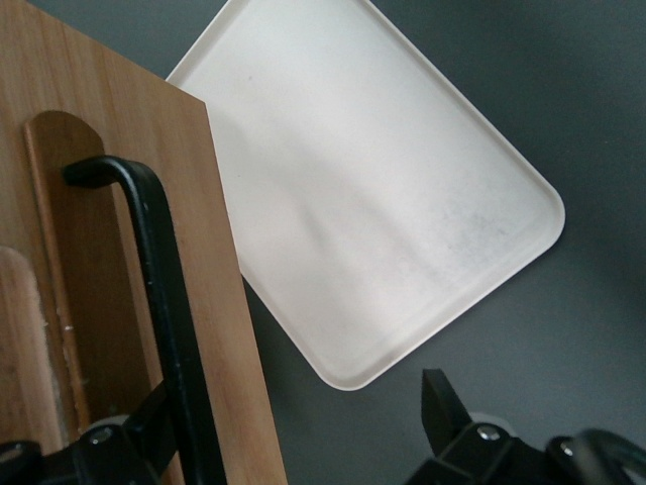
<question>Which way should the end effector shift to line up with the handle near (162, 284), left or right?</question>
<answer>Left, I think.</answer>
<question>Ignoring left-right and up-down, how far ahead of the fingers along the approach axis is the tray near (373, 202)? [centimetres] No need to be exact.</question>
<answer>Approximately 22 centimetres.</answer>
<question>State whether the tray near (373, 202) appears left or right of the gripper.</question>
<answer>From what I can see, right.</answer>
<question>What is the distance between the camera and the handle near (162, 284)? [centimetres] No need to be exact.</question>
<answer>It's roughly 12 centimetres from the lens.</answer>
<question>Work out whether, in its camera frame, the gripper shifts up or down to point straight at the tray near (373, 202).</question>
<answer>Go up.</answer>
